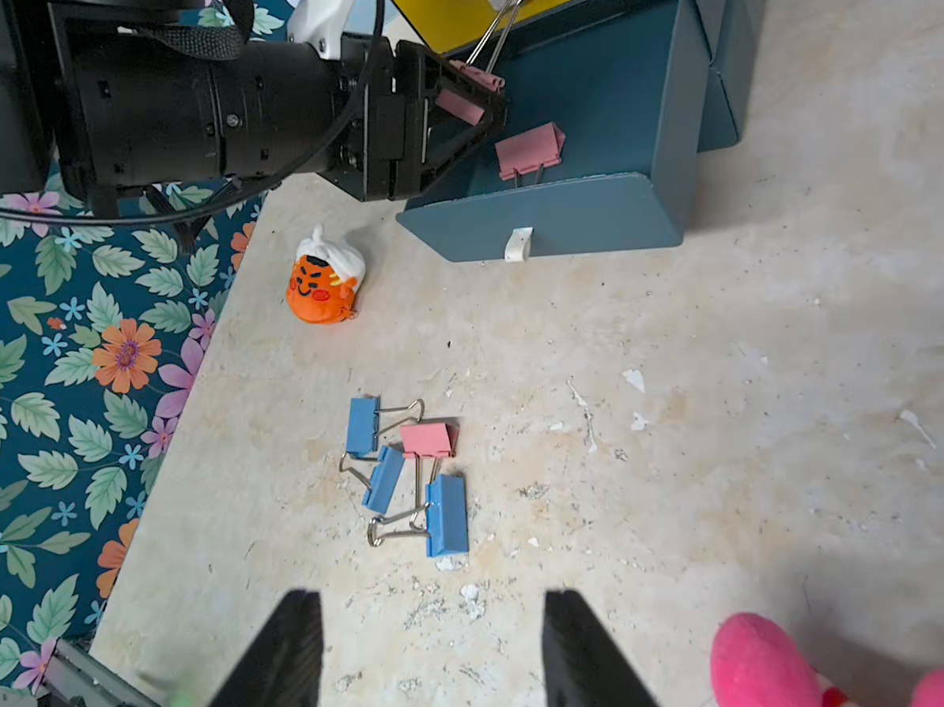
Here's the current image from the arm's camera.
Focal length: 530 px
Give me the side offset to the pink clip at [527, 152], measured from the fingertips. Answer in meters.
Right: 0.069 meters
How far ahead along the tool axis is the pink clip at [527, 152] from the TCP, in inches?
12.3 inches
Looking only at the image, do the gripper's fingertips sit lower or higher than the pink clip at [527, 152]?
Lower
